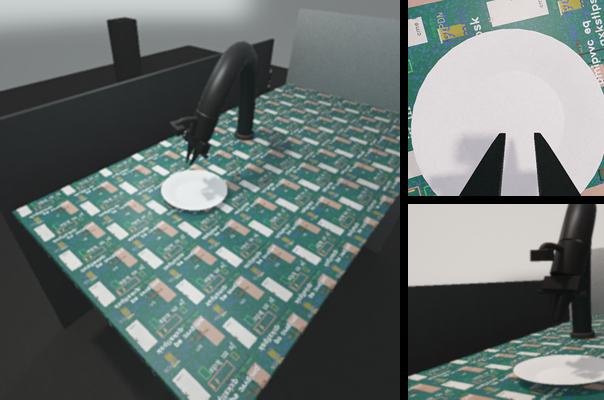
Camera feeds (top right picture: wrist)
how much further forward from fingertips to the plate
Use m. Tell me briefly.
Approximately 0.115 m.

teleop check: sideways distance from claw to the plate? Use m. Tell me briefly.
From here, 0.009 m left.

